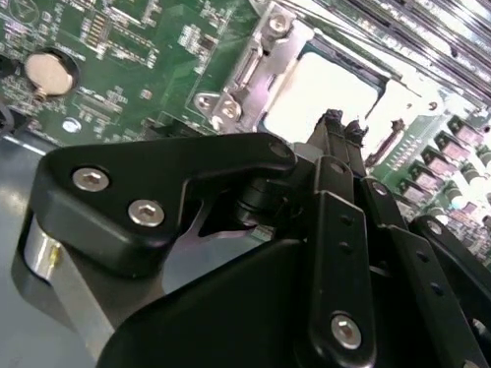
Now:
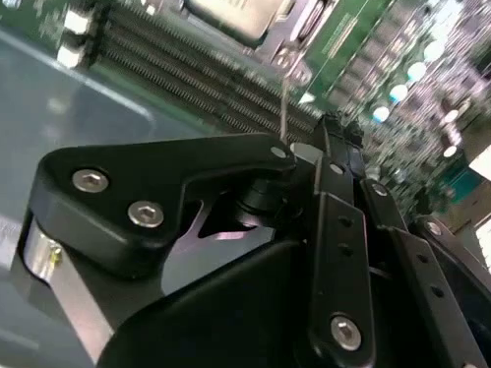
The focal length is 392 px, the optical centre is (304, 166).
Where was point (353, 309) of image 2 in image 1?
on the gripper
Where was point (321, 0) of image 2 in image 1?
[391, 123]
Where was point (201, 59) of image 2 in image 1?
hidden
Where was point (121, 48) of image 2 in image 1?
hidden
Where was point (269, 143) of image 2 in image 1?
on the gripper
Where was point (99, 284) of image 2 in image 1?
on the gripper
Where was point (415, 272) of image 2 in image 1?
on the gripper
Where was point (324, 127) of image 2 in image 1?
on the gripper
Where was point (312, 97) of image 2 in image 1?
hidden
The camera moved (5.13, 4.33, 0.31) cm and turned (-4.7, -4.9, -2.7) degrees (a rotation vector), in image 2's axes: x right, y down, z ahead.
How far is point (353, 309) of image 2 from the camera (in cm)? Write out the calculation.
In image 1: it moves with the camera, so can't triangulate
Depth by eye ≈ 6.8 cm
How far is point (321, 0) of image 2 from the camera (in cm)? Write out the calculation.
In image 1: (391, 123)
Lens distortion: small
Without the rotation = (391, 123) rotated by (4.7, 4.9, 2.7) degrees = (431, 94)
Shift in x = 431 - 321 = 110 px
Pixels from centre = 431 - 304 = 127 px
Depth = (focal length * move right - pixels from centre * move ahead) / shift = (392 * 5.13 - 127 * 0.31) / 110 = (2010.96 - 39.37) / 110 = 1971.59 / 110 = 17.9 cm
